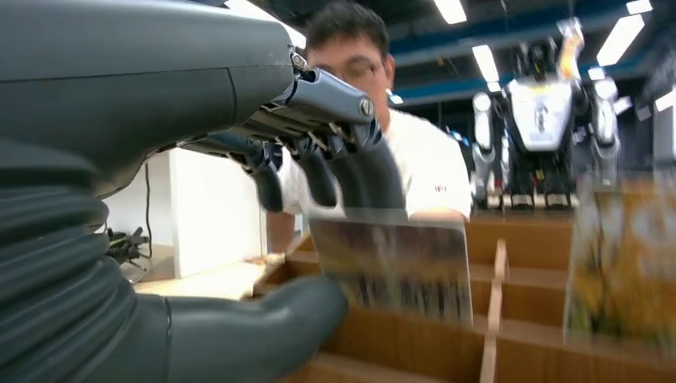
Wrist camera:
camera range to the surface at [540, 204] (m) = 1.87
